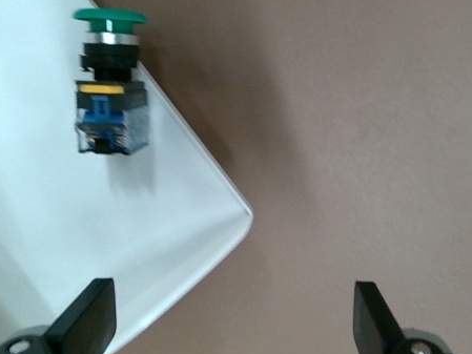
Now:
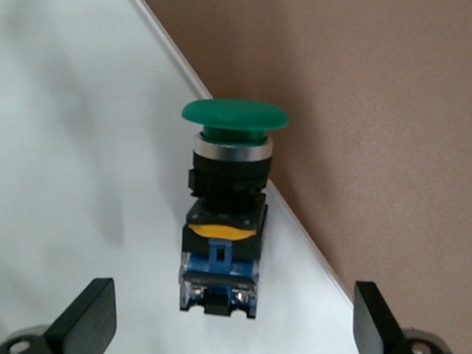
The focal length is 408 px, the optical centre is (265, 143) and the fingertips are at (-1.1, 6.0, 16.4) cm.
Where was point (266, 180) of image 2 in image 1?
[136, 62]
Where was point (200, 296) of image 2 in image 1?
[92, 143]
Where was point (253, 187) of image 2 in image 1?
[122, 62]
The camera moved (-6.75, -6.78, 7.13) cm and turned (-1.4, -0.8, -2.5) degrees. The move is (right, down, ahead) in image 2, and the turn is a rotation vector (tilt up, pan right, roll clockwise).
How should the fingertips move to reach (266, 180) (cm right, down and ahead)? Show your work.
Match in image 1: (136, 62)
Lens distortion: small
Without the rotation = (136, 62) rotated by (1.4, 0.8, 2.5) degrees = (145, 47)
Disparity in y = 47 - 180 = -133 px
Pixels from centre = 47 - 143 = -96 px
Depth = (focal length × move down - pixels from centre × move ahead) / disparity = (408 × (-6.78) - (-96) × 7.13) / (-133) = (-2766.24 - (-684.48)) / (-133) = -2081.76 / (-133) = 15.7 cm
Right of the camera = (x - centre x) × depth / focal length = (266 - 265) × 15.7 / 408 = 0.0 cm
Down from the camera = (y - centre y) × depth / focal length = (180 - 143) × 15.7 / 408 = 1.4 cm
Offset = (right, down, depth) - fingertips = (0.0, 1.4, 15.7) - (-1.1, 6.0, 16.4) = (1.1, -4.6, -0.7) cm
If I closed now, would that point be between the fingertips? no
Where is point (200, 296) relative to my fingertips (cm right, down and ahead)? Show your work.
Match in image 1: (92, 143)
Lens distortion: small
Without the rotation = (92, 143) rotated by (1.4, 0.8, 2.5) degrees = (99, 126)
Disparity in y = 126 - 296 = -170 px
Pixels from centre = 126 - 143 = -17 px
Depth = (focal length × move down - pixels from centre × move ahead) / disparity = (408 × (-6.78) - (-17) × 7.13) / (-170) = (-2766.24 - (-121.21)) / (-170) = -2645.03 / (-170) = 15.6 cm
Right of the camera = (x - centre x) × depth / focal length = (200 - 265) × 15.6 / 408 = -2.5 cm
Down from the camera = (y - centre y) × depth / focal length = (296 - 143) × 15.6 / 408 = 5.8 cm
Offset = (right, down, depth) - fingertips = (-2.5, 5.8, 15.6) - (-1.1, 6.0, 16.4) = (-1.4, -0.2, -0.8) cm
If I closed now, would that point be between the fingertips? yes
